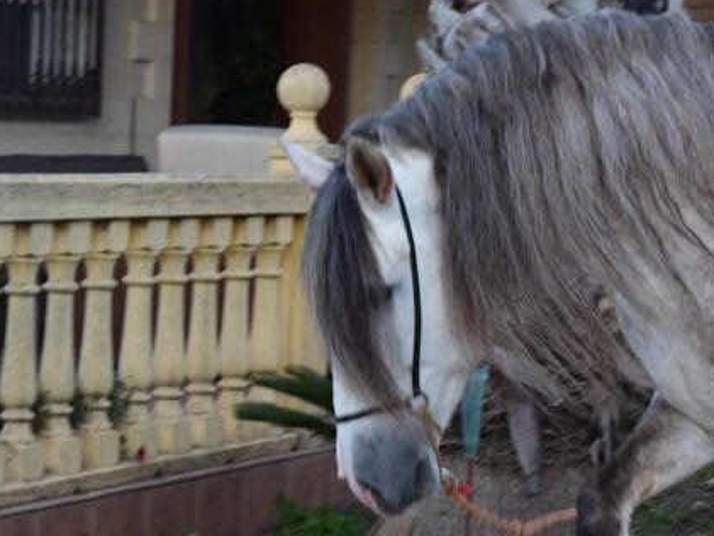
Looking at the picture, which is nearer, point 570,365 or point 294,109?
point 570,365

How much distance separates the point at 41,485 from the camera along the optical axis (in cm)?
569

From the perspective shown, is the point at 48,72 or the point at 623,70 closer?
the point at 623,70

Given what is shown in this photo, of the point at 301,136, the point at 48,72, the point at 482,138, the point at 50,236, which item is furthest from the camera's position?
the point at 48,72

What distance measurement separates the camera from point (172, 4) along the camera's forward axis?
403 inches

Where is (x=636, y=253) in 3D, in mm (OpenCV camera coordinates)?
(659, -34, 4097)

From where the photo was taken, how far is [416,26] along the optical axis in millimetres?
11807

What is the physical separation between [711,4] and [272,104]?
3.02 metres

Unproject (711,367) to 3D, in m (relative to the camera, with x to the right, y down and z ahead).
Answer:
(0.84, 0.24, 4.11)

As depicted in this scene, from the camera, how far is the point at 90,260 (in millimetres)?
5897

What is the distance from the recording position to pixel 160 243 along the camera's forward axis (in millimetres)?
6100

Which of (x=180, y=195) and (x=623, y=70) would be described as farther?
(x=180, y=195)

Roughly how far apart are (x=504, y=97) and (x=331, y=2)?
801cm

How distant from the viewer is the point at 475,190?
4.01 meters

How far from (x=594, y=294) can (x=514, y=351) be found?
341 mm

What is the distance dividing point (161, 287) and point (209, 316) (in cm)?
24

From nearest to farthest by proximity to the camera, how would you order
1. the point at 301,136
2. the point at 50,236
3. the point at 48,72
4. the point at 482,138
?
1. the point at 482,138
2. the point at 50,236
3. the point at 301,136
4. the point at 48,72

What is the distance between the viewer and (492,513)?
5523 mm

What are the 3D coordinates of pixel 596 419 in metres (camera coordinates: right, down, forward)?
(0.76, 0.48, 5.56)

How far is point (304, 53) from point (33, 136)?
3078mm

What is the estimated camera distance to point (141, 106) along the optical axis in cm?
1011

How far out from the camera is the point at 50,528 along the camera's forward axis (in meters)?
5.66

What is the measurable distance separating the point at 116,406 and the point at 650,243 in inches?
101
